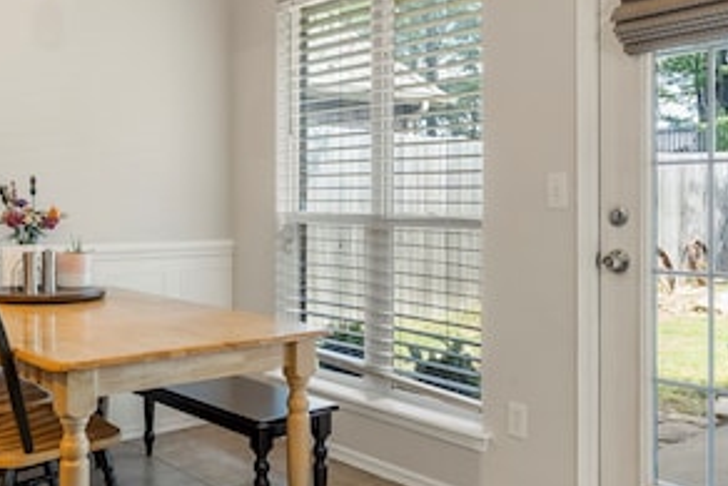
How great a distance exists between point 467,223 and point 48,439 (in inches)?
65.6

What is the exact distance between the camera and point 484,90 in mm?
2923

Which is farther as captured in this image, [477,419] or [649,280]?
[477,419]

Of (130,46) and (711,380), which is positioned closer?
(711,380)

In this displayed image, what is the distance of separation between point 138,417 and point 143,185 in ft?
3.51

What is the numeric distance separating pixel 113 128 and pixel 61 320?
1.37m

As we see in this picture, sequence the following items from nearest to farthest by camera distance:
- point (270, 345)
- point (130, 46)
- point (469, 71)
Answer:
point (270, 345), point (469, 71), point (130, 46)

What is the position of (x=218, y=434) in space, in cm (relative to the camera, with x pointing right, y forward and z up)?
(-68, 380, -88)

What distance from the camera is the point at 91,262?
11.0ft

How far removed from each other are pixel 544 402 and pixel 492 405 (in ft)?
0.72

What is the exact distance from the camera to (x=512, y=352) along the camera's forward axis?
290cm

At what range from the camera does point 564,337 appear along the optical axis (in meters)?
2.75

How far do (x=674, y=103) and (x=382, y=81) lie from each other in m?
1.25

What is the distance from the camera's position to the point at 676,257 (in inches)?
100

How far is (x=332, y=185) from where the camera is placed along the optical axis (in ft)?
12.1

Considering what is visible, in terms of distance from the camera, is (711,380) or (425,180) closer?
(711,380)

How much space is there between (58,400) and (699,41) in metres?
1.98

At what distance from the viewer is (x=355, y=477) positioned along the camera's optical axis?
3.36 meters

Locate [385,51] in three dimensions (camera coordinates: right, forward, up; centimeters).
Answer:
(8, 338, 80)

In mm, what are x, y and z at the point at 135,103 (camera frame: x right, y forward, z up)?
(-1063, 3673, 649)

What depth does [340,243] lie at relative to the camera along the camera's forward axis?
3.67 m

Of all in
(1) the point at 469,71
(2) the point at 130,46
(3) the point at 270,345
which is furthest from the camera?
(2) the point at 130,46

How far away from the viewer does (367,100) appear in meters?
3.48
